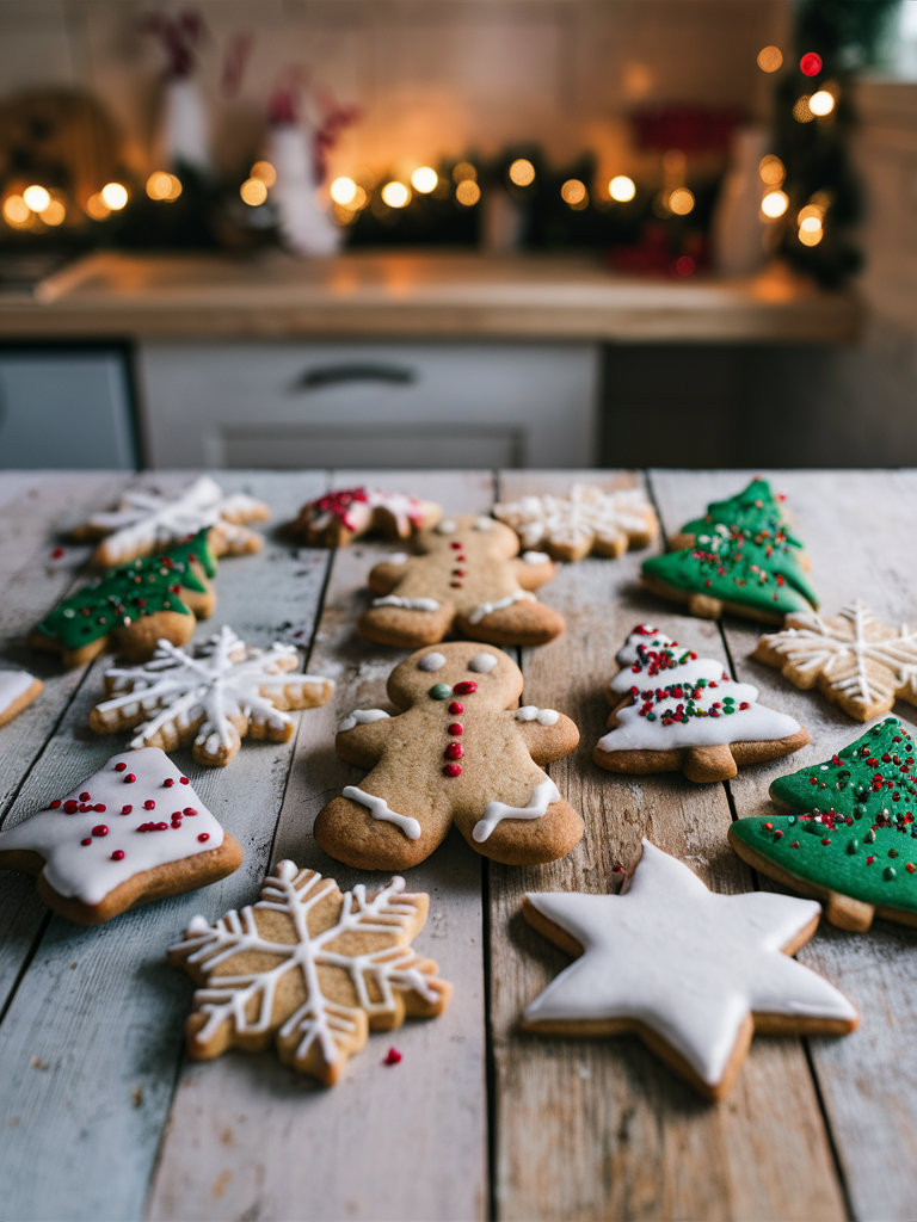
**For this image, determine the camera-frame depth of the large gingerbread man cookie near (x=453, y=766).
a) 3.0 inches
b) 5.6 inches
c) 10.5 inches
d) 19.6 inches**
d

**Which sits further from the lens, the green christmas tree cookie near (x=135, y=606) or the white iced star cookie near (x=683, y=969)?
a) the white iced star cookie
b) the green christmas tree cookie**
b

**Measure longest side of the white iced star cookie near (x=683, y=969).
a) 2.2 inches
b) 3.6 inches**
b

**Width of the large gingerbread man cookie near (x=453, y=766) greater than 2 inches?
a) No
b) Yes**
b

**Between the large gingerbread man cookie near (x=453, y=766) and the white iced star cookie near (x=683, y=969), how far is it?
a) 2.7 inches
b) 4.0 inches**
b

